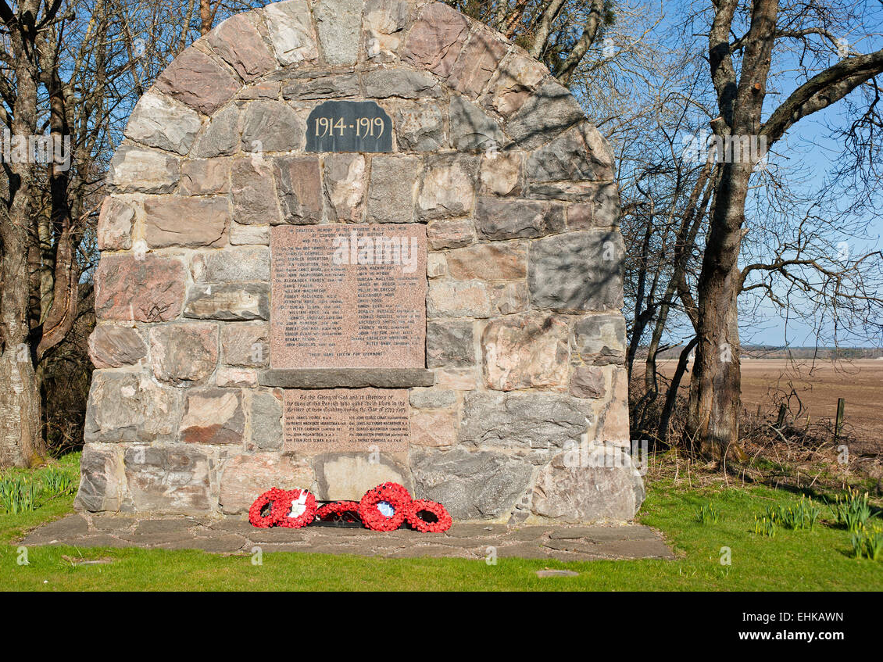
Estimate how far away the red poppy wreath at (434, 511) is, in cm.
503.1
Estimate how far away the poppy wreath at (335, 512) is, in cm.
511.3
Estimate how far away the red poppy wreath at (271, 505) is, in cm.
510.9
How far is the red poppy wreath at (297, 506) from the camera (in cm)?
509.4
